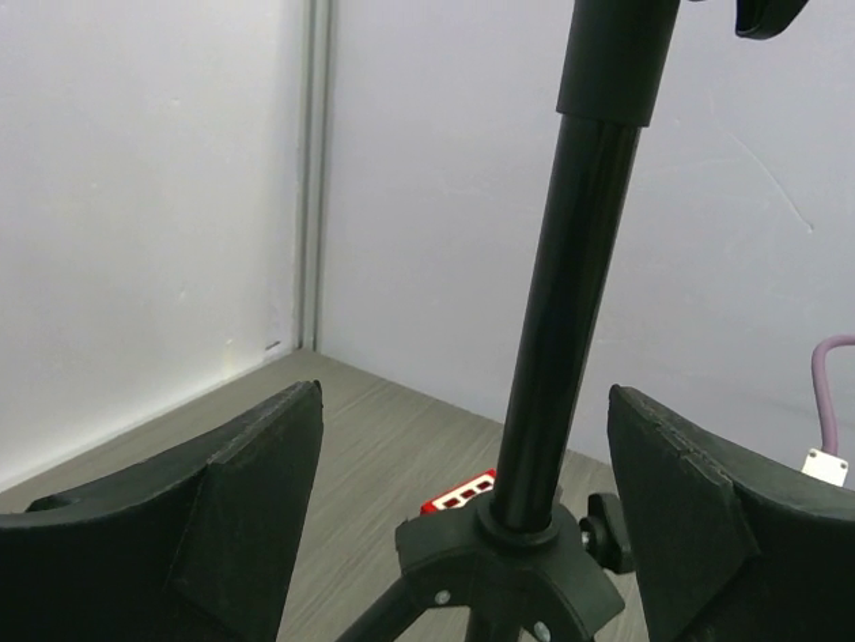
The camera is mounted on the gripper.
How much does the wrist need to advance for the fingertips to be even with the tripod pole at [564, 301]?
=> around 17 millimetres
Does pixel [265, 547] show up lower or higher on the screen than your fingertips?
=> lower
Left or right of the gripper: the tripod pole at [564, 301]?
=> right
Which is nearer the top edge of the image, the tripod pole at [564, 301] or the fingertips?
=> the tripod pole at [564, 301]
